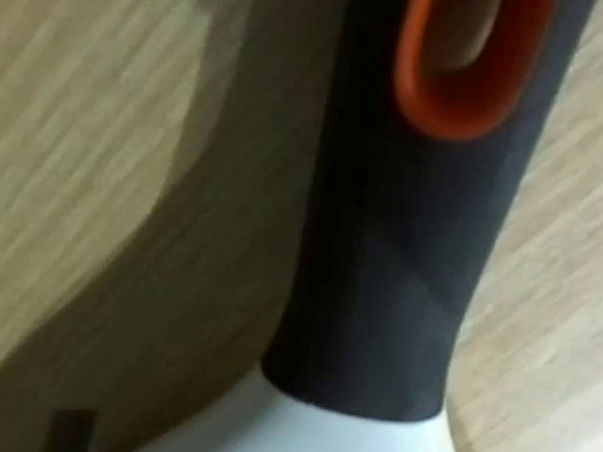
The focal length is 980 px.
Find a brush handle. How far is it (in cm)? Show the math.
Pixel: (416, 176)
Edges: (332, 97), (533, 147)
Size in pixels = √((533 - 332)² + (147 - 97)²) = 207 px
Physical size ≈ 3.4 cm
Distance from the camera = focal length · physical size / size in pixels = 980 · 3.4 / 207 = 16.1 cm
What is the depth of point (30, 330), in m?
0.23
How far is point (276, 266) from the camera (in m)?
0.21
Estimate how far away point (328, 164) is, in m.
0.17
